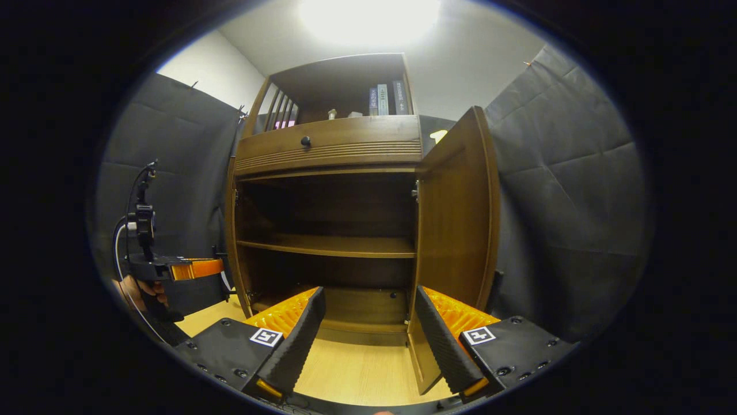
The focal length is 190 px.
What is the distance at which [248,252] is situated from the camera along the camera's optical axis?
0.540 m

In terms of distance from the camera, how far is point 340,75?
1.891 ft

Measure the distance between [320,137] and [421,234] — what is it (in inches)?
15.12

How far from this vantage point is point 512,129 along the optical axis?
0.722m

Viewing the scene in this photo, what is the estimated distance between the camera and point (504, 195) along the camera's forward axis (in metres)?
0.856

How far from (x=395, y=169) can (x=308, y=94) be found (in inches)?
27.87

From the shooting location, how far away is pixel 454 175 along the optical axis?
227mm

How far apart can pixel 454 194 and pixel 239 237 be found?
0.631 metres

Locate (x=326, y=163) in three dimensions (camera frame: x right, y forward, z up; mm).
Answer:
(-110, 450, 141)

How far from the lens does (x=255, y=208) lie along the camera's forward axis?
61.2cm

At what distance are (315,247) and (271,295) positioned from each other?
0.352 meters

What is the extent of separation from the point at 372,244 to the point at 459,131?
0.445 m

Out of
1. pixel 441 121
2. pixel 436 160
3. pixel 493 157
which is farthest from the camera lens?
pixel 441 121

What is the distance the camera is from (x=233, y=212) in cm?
48.4

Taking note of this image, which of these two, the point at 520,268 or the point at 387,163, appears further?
the point at 520,268

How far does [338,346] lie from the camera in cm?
43.8

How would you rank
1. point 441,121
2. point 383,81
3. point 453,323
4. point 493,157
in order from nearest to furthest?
point 453,323 → point 493,157 → point 383,81 → point 441,121

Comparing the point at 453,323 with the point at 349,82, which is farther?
the point at 349,82

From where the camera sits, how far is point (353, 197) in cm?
78.7

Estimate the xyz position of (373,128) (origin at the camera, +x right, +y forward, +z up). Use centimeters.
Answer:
(1.0, 44.2, 25.0)

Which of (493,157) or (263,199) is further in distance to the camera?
(263,199)

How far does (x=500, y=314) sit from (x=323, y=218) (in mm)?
1062

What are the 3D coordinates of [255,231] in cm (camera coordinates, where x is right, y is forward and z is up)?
(-42.9, 59.8, -8.2)
